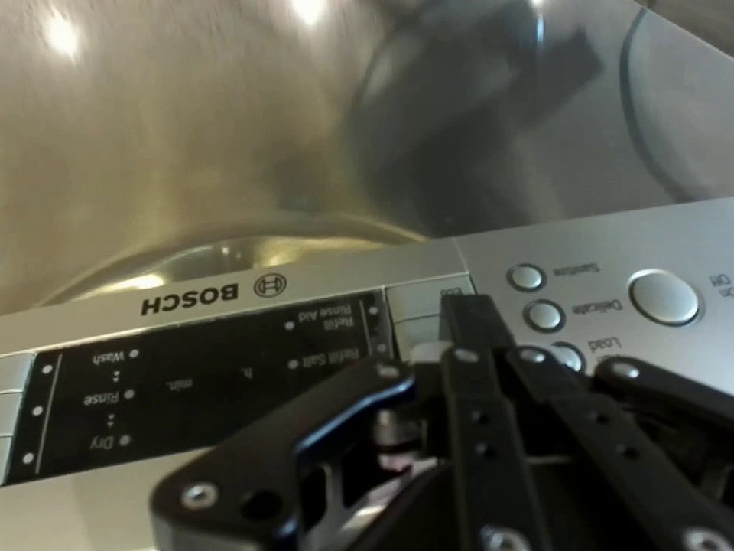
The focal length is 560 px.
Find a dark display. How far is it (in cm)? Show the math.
Position in the image: (156, 391)
Endpoints: (19, 420), (391, 346)
Span in the image = sqrt((391 - 19)^2 + (420 - 346)^2) = 379 px
True span ≈ 11.7 cm
Depth = focal length * true span / span in the image = 560 * 11.7 / 379 = 17.3 cm
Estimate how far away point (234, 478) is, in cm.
8.9
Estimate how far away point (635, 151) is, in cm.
27.4
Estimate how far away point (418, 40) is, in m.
0.411
